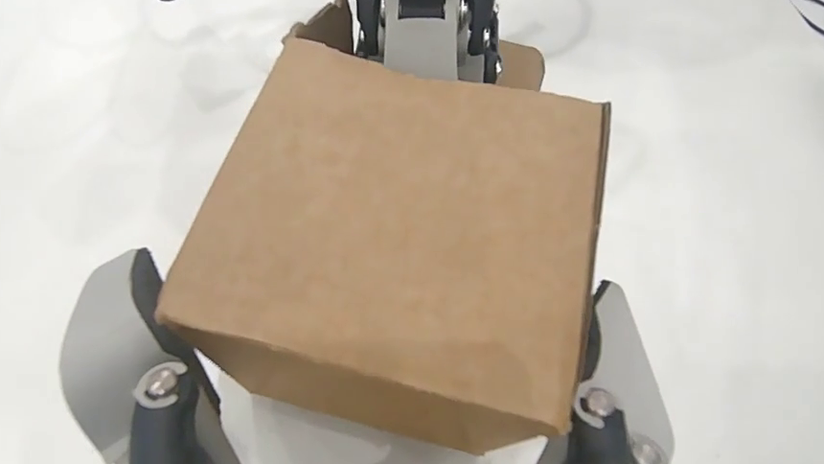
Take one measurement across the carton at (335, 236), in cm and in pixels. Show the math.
Physical span ≈ 8.1 cm
Edges: (200, 208), (587, 289)
Apparent span = √((587 - 200)² + (289 - 208)²) = 395 px
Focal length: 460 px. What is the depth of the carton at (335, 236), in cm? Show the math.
Depth = focal length × physical span / apparent span = 460 × 8.1 / 395 = 9.4 cm
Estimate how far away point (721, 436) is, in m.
0.152
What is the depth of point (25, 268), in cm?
17.7
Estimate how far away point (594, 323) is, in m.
0.104
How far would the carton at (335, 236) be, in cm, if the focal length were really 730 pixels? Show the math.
Depth = focal length × physical span / apparent span = 730 × 8.1 / 395 = 15.0 cm
